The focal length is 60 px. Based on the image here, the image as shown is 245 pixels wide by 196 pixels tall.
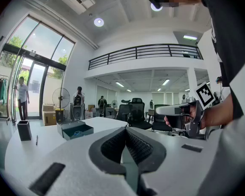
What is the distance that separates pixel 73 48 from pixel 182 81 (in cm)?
778.7

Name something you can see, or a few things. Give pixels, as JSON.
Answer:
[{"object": "scissors", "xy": [76, 134]}]

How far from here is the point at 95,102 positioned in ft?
16.069

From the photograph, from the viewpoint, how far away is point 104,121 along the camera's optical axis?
97.0 cm

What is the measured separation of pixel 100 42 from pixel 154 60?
4240 mm

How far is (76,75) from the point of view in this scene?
129.57 inches

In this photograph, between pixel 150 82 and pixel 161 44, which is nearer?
pixel 161 44

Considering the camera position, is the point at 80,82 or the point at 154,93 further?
the point at 154,93

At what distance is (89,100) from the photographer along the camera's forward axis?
437.4 centimetres

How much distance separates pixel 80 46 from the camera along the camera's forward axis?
10.168ft

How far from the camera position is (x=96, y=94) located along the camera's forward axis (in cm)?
492.0

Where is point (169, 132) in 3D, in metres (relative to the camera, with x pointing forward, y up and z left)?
(1.830, -1.246, -1.672)

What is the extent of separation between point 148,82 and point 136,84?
115.7 centimetres

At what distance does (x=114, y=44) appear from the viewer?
334.1 centimetres

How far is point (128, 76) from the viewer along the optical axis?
4061 millimetres

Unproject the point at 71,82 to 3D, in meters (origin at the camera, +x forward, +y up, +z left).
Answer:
(3.049, 0.881, 2.916)

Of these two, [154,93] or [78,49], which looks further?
[154,93]

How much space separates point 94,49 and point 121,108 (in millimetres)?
5061
